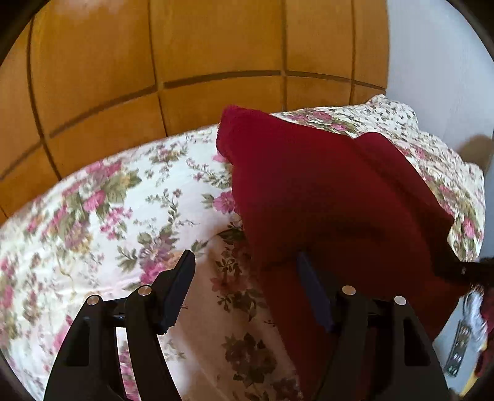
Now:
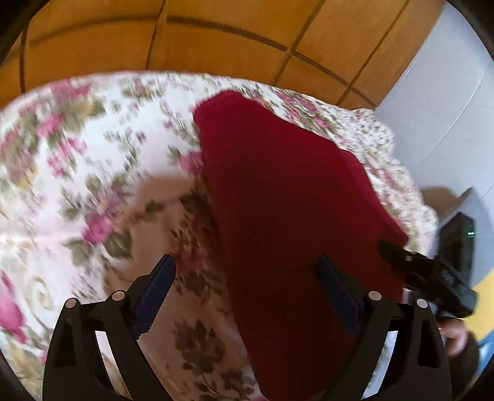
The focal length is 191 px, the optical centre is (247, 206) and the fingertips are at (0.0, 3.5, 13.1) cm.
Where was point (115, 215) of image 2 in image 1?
[165, 258]
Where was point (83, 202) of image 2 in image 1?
[138, 254]
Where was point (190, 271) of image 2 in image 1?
[235, 293]
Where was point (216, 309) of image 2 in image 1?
[264, 321]
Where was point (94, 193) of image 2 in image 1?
[146, 245]
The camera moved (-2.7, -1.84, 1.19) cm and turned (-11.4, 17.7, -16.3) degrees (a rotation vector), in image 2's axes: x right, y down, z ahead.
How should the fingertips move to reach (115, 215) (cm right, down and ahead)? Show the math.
Match in image 1: (165, 258)
Lens distortion: too large to triangulate
Depth by eye ≈ 13.1 cm
Right of the camera ≈ -10.9 cm
Down from the camera ≈ 0.8 cm
From the fingertips = (right, down, depth) − fingertips = (-10.9, 0.8, 13.1) − (0.0, 3.5, 13.1) = (-10.9, -2.7, 0.0) cm
Would the fingertips close on that exact spot? no
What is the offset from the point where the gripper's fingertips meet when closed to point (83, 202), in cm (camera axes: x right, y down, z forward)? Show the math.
Match in image 1: (138, 254)
Lens distortion: too large to triangulate
Depth by eye ≈ 12.4 cm
Right of the camera ≈ -14.7 cm
Down from the camera ≈ -0.4 cm
From the fingertips = (right, down, depth) − fingertips = (-14.7, -0.4, 12.4) − (0.0, 3.5, 13.1) = (-14.7, -3.9, -0.7) cm
Would the fingertips close on that exact spot? no
